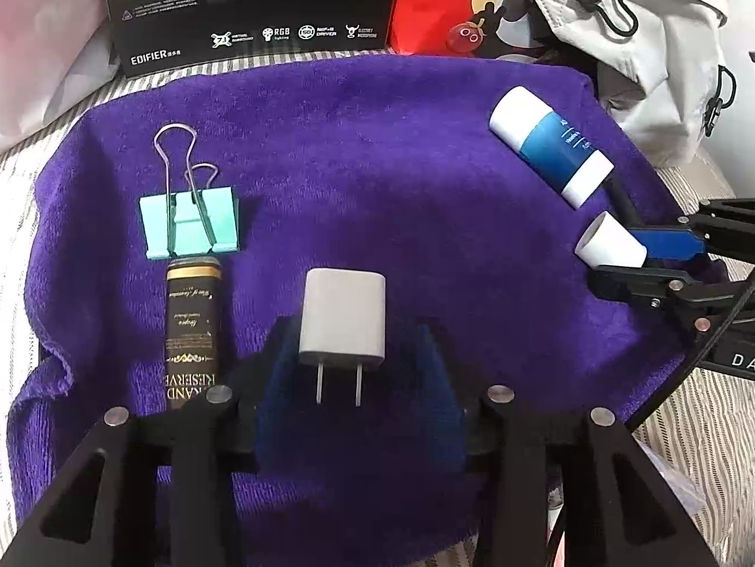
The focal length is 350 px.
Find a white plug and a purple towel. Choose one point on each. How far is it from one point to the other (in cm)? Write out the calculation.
White plug: at (343, 303), depth ≈ 11.0 cm
Purple towel: at (372, 163), depth ≈ 17.8 cm
Gap in the image plane ≈ 6.0 cm
Depth gap = 17.8 − 11.0 = 6.8 cm
Total distance = √(gap in the image plane² + depth gap²) = √(6.0² + 6.8²) = 9.1 cm
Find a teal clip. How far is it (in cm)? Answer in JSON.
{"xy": [191, 223], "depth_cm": 13.3}
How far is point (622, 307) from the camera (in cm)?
14.9
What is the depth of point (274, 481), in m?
0.10
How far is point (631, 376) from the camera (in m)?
0.13
